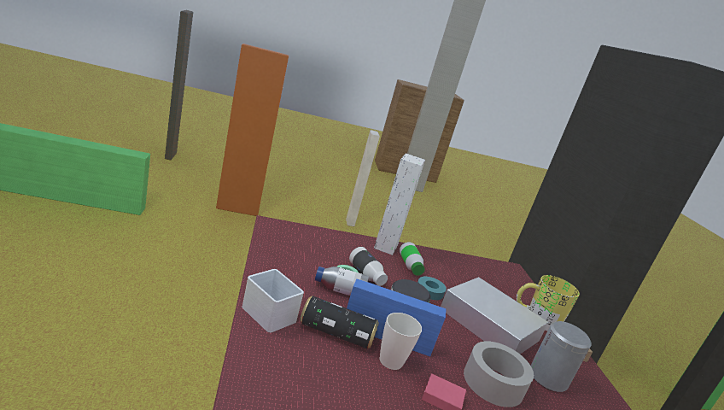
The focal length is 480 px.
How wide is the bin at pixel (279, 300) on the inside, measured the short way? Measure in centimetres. 6.0 centimeters
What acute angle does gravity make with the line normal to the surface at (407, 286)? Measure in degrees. 0 deg
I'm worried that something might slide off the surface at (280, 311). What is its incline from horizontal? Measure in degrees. 90 deg
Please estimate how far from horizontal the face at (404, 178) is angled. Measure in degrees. 90 deg
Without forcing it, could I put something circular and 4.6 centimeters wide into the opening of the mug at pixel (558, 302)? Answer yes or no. Yes
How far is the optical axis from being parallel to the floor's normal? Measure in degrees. 68 deg
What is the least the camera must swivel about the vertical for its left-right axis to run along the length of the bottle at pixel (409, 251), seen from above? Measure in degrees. 79 deg
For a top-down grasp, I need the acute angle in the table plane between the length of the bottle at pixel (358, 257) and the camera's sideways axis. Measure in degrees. 58 deg
